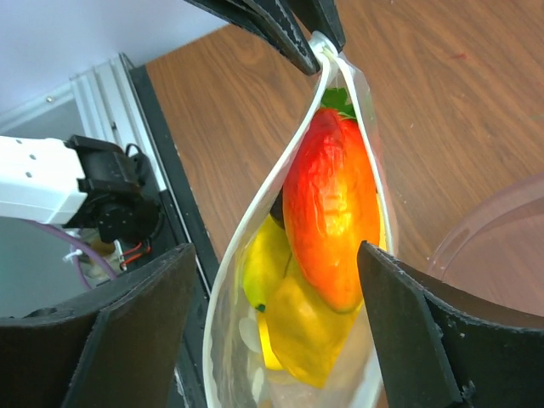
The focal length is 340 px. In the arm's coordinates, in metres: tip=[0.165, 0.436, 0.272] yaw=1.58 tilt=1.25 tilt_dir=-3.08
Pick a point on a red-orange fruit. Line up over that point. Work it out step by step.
Red-orange fruit: pixel (331, 204)
Going straight down, the gripper lands at: (291, 273)
Offset right in the image ≈ 0.026 m
Offset up in the image ≈ 0.025 m
Image right, in the arm's axes = (cos(yaw), sin(yaw)) = (cos(1.58), sin(1.58)) = (-0.009, 1.000)
Image up, in the arm's axes = (-sin(yaw), cos(yaw)) = (-1.000, -0.009)
Move = offset right × image right + offset up × image up = 0.026 × (-0.009, 1.000) + 0.025 × (-1.000, -0.009) = (-0.025, 0.026) m
Target = tip + move = (0.165, 0.436) + (-0.025, 0.026) = (0.140, 0.462) m
Length of the move = √((-0.025)² + 0.026²) = 0.036 m
Lined up to begin with (within 0.02 m)? 0.036 ≥ 0.02, so no
